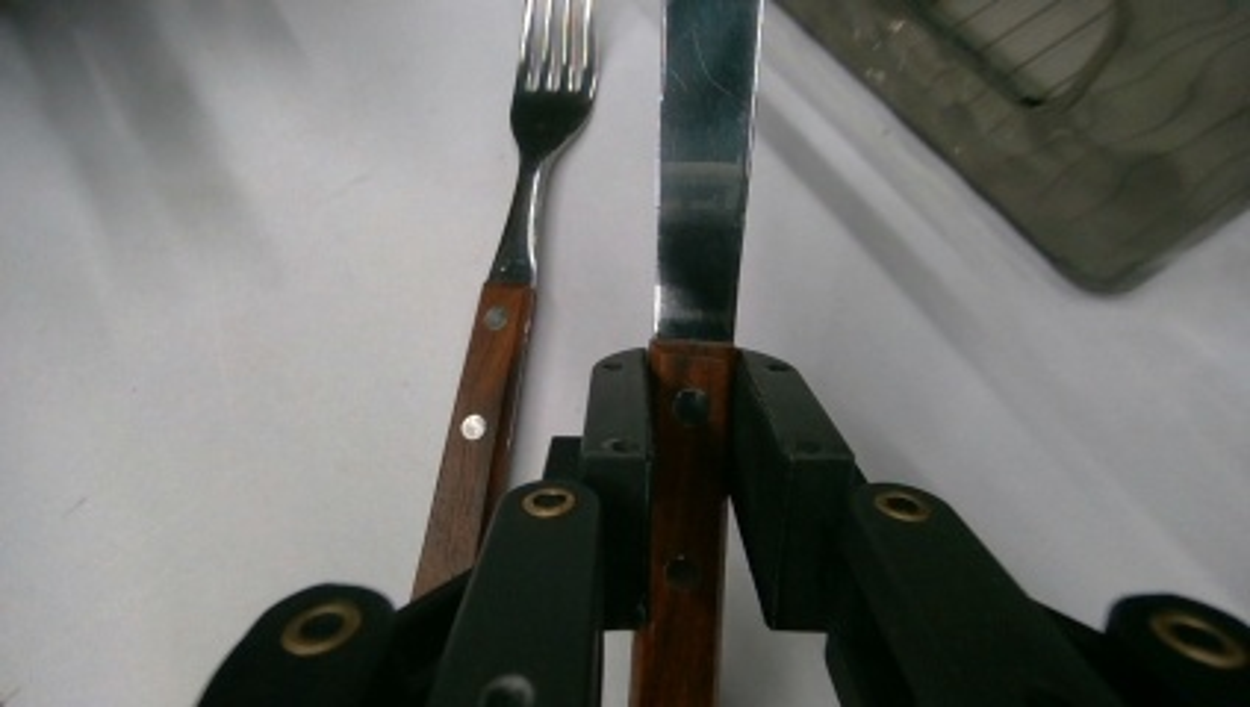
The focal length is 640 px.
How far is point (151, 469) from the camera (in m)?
0.16
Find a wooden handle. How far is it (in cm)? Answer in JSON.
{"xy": [470, 487], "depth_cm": 14.0}
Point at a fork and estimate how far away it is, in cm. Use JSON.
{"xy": [552, 95], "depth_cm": 18.5}
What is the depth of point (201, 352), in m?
0.17
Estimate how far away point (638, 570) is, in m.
0.07
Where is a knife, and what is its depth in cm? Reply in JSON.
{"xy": [691, 558], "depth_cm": 8.7}
